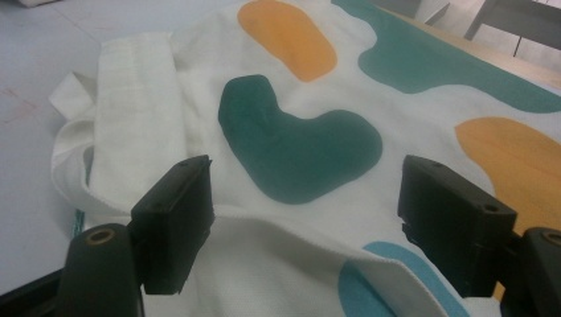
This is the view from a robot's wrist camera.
The straight-line distance between the surface at (270,181) and the surface at (345,45) is 15.1 centimetres.
A straight line from the surface at (283,147) to the surface at (21,38) would be 31.9 centimetres long.
The range from the camera to the surface at (438,12) is 193.8 centimetres.
The surface at (33,66) sits 26.9 centimetres from the camera.
Between the surface at (345,45) and the surface at (318,217), the nearer to the camera turns out to be the surface at (318,217).
The camera sees the surface at (270,181) at a depth of 15.5 centimetres.
